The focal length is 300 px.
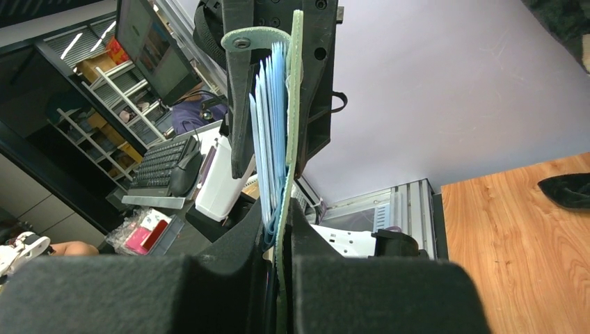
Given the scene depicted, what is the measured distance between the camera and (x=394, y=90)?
61.5 cm

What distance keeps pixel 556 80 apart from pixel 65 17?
4.833 m

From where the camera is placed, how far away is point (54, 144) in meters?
3.697

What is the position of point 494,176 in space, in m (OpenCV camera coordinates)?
(0.422, 0.023, 0.619)

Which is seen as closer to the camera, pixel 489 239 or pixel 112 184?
pixel 489 239

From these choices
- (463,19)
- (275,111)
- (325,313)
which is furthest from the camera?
(463,19)

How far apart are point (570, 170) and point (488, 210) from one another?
153 mm

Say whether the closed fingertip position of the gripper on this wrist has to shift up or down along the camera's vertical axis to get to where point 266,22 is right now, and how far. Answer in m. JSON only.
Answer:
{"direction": "up", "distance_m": 0.113}

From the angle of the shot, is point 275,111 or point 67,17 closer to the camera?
point 275,111

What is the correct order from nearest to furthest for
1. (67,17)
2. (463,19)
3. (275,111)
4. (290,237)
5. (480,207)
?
(290,237) → (275,111) → (463,19) → (480,207) → (67,17)

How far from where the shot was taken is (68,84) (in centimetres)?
376.5

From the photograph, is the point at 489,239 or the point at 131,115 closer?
the point at 489,239

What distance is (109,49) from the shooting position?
3903 mm

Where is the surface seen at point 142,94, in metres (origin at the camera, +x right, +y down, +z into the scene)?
(-2.103, -0.990, 4.197)

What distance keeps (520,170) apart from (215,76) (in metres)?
0.662

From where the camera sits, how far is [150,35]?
0.557 meters

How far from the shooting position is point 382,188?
78.2cm

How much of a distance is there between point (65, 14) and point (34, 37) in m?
0.496

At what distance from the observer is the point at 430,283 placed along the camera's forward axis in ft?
0.104

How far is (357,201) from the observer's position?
2.650 feet

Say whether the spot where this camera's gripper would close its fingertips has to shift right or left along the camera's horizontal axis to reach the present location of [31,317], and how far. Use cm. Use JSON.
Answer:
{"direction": "left", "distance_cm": 2.0}

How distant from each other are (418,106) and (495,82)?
139 millimetres

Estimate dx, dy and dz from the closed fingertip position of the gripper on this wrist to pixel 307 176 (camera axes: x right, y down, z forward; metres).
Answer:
(0.049, 0.011, 0.674)

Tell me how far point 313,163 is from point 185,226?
3.200 meters

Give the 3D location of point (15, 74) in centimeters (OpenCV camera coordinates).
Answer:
(-323.9, -106.7, 347.8)

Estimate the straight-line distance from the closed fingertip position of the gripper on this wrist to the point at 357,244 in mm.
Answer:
343

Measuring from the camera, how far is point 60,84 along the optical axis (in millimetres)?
3747
